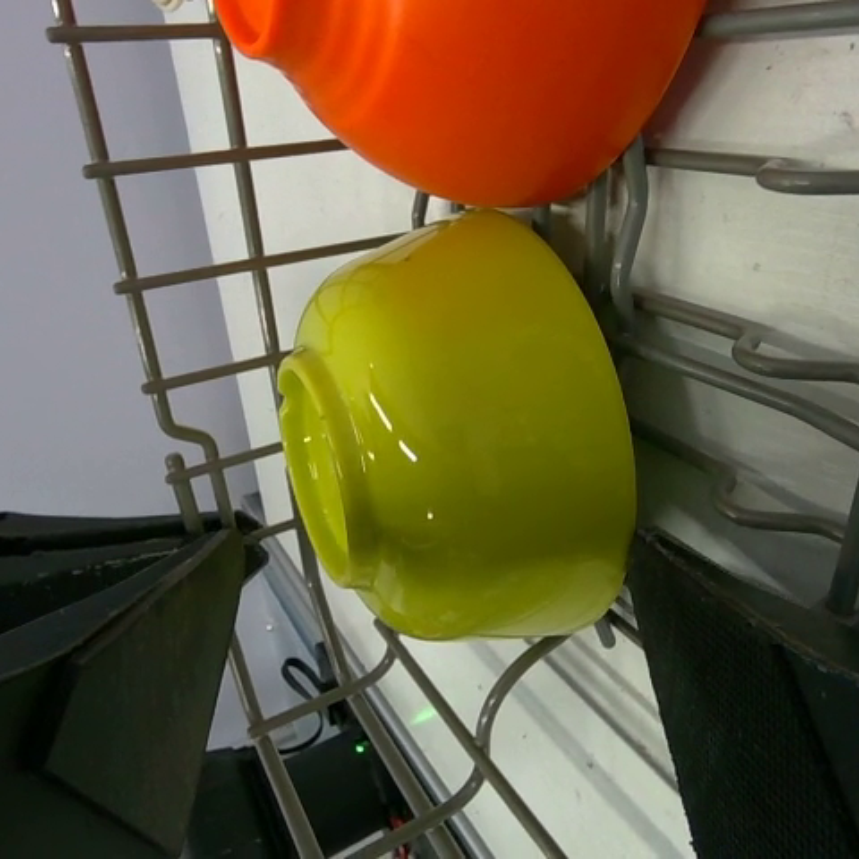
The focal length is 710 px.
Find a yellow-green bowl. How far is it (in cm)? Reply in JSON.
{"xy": [455, 425], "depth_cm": 12.9}
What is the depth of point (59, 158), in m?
0.485
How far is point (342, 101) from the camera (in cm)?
12.9
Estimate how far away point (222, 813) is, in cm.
38.4
